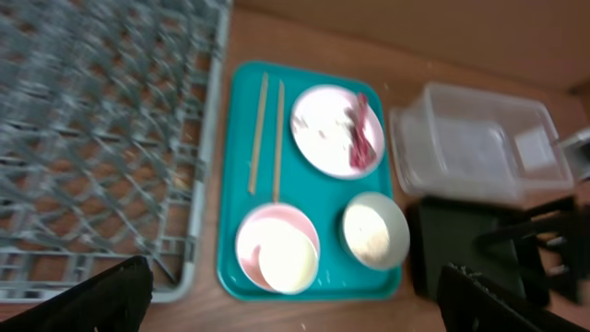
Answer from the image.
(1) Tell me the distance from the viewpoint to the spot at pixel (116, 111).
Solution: About 0.450 meters.
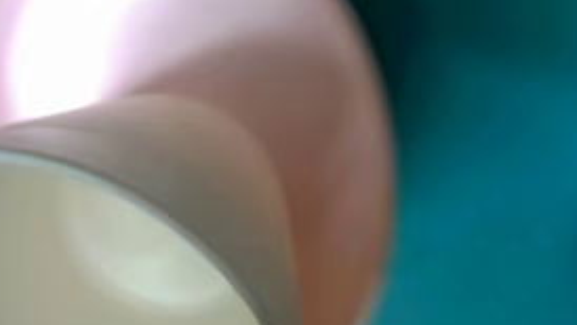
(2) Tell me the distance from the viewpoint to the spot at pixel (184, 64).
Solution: About 0.153 meters.
